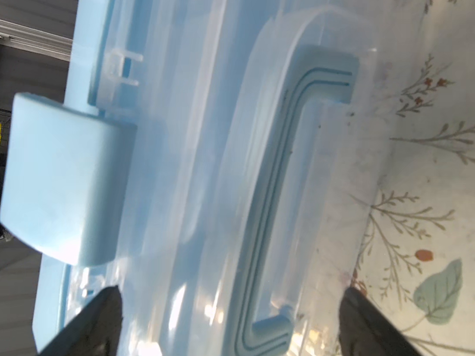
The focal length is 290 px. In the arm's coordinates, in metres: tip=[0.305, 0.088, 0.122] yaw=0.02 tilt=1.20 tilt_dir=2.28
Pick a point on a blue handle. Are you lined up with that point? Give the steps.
Blue handle: at (321, 75)
Spot straight below the gripper: (412, 281)
Error right in the image: about 0.032 m, ignoring height (the point only appears left of the landing spot because of the viewpoint)
Error up in the image: about 0.069 m
Image right, in the arm's axes = (cos(yaw), sin(yaw)) = (cos(0.02), sin(0.02)) = (1.000, 0.020)
Image up, in the arm's axes = (-sin(yaw), cos(yaw)) = (-0.020, 1.000)
Move = error right * image right + error up * image up = 0.032 * (1.000, 0.020) + 0.069 * (-0.020, 1.000) = (0.031, 0.070) m
New position = tip + move = (0.305, 0.088) + (0.031, 0.070) = (0.336, 0.158) m
Length of the move = sqrt(0.031^2 + 0.070^2) = 0.077 m
Lined up (within 0.02 m)? 0.077 >= 0.02, so no
